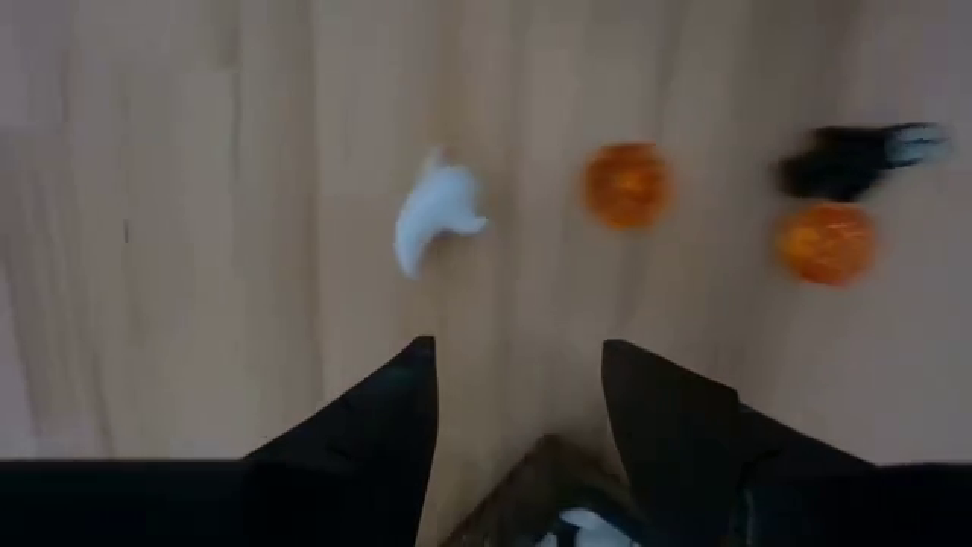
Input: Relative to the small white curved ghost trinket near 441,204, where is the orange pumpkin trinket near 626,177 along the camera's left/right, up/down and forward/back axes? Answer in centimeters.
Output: right by 5 centimetres, up by 1 centimetre, back by 1 centimetre
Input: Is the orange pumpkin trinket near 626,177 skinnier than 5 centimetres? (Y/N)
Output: Y
